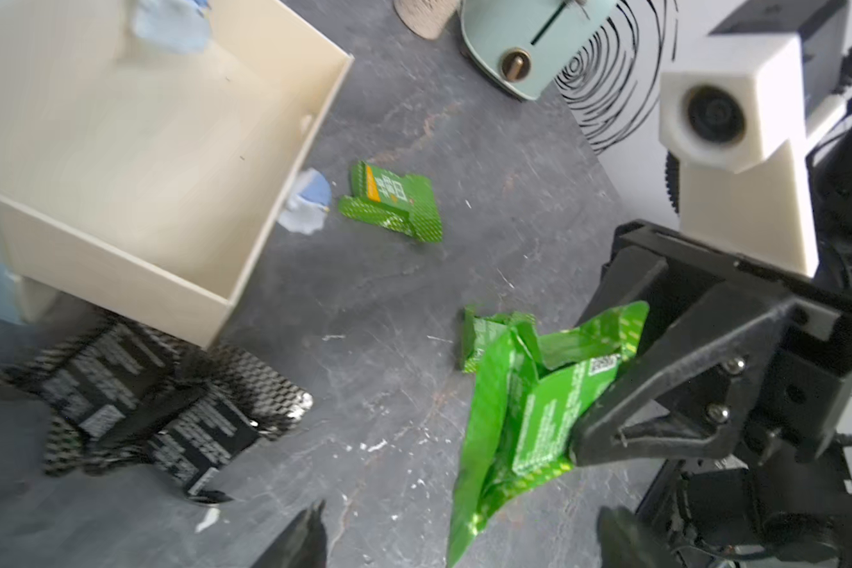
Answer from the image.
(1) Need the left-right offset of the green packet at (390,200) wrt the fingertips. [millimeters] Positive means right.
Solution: -58
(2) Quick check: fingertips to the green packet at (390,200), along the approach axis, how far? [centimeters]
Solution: 28.2
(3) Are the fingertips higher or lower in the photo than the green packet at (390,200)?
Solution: lower
